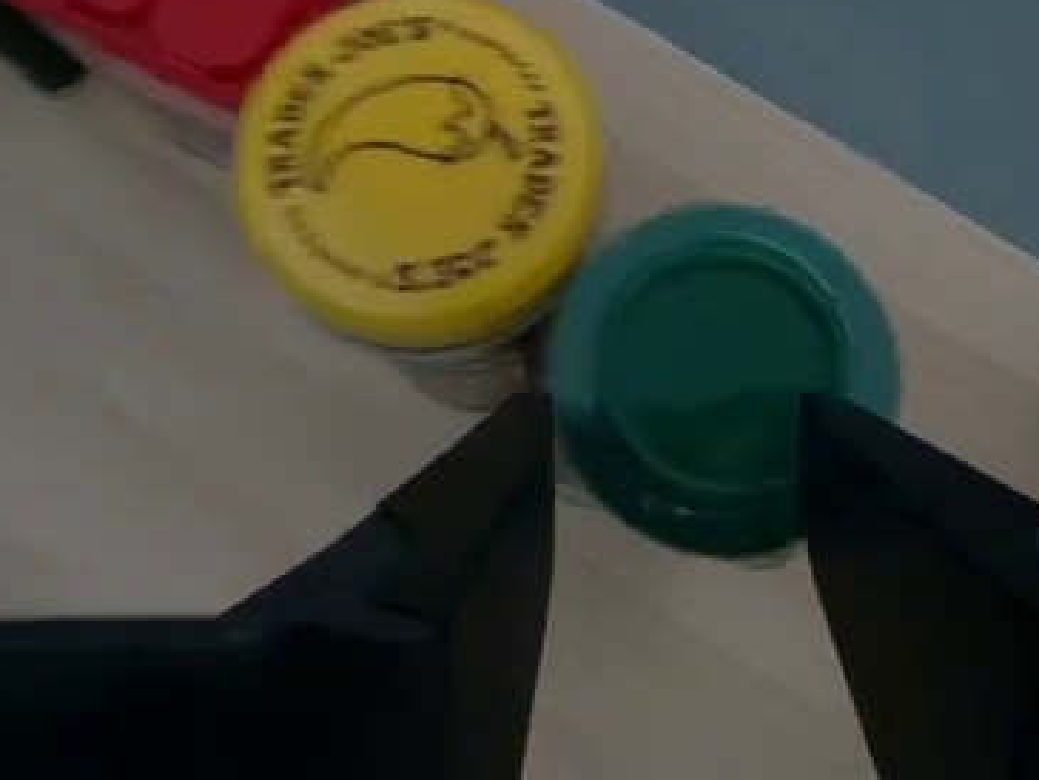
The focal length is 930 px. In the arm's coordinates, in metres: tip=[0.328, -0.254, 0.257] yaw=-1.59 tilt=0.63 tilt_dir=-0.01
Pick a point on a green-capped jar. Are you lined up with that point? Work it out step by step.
Green-capped jar: at (721, 371)
Spot straight below the gripper: (678, 429)
Error right in the image ≈ 0.006 m
Error up in the image ≈ 0.006 m
Image right, in the arm's axes = (cos(yaw), sin(yaw)) = (cos(-1.59), sin(-1.59)) = (-0.019, -1.000)
Image up, in the arm's axes = (-sin(yaw), cos(yaw)) = (1.000, -0.019)
Move = error right × image right + error up × image up = 0.006 × (-0.019, -1.000) + 0.006 × (1.000, -0.019) = (0.006, -0.006) m
New position = tip + move = (0.328, -0.254) + (0.006, -0.006) = (0.334, -0.260) m
Length of the move = √(0.006² + (-0.006)²) = 0.008 m
Lined up (within 0.02 m)? 0.008 < 0.02, so yes
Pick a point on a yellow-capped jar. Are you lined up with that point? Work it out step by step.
Yellow-capped jar: at (417, 175)
Spot straight below the gripper: (678, 429)
Error right in the image ≈ -0.033 m
Error up in the image ≈ 0.031 m
Image right, in the arm's axes = (cos(yaw), sin(yaw)) = (cos(-1.59), sin(-1.59)) = (-0.019, -1.000)
Image up, in the arm's axes = (-sin(yaw), cos(yaw)) = (1.000, -0.019)
Move = error right × image right + error up × image up = -0.033 × (-0.019, -1.000) + 0.031 × (1.000, -0.019) = (0.032, 0.032) m
New position = tip + move = (0.328, -0.254) + (0.032, 0.032) = (0.360, -0.222) m
Length of the move = √(0.032² + 0.032²) = 0.045 m
Lined up (within 0.02 m)? 0.045 ≥ 0.02, so no
